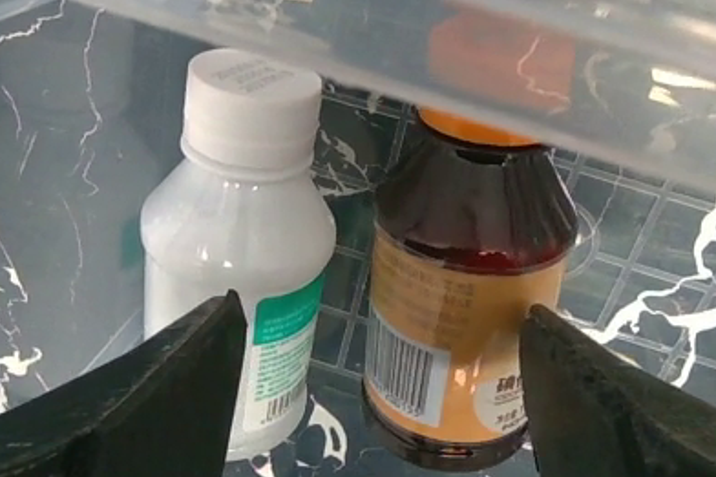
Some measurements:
(1) State whether the orange-capped bottle seen at <475, 212> appears left or right of the gripper.
Options: left | right
Solution: right
(2) The white bottle seen at <240, 222> sits on which side of the fingers, left or right?
Options: left | right
Solution: left
